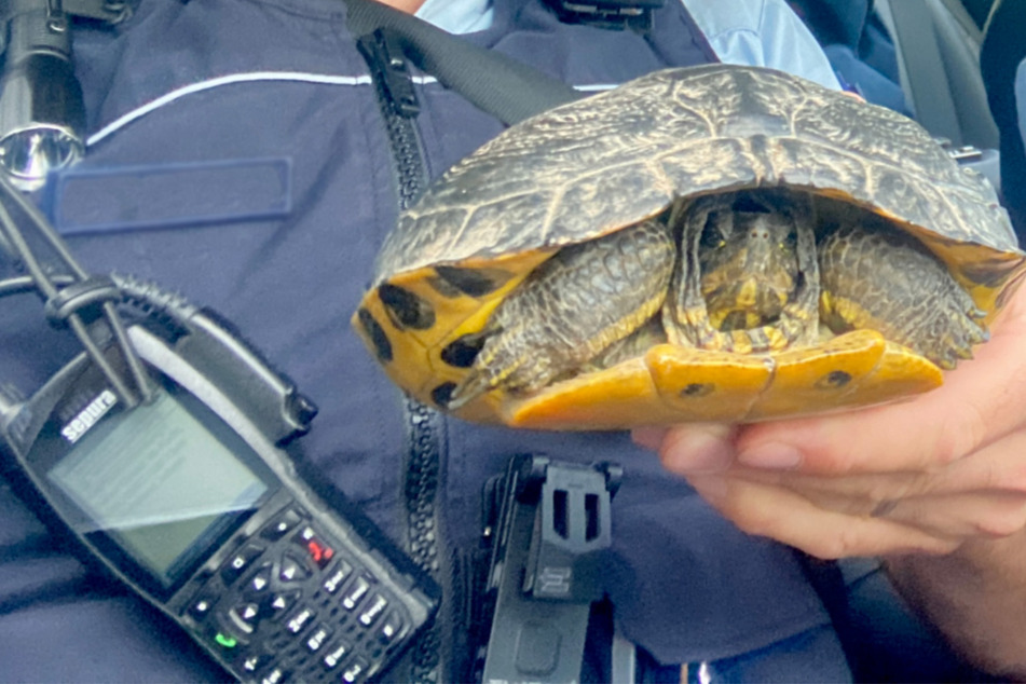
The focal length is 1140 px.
### Give the depth of the radio keypad at (299,607) relative to the camera.
30.8 cm.

### How far back from the lens is point (886,244)?
27.9 cm.

### Let me know the depth of point (205,108).
37.4 cm.

### Along the viewing direction, how far away is point (268,231)?
36.1 cm.

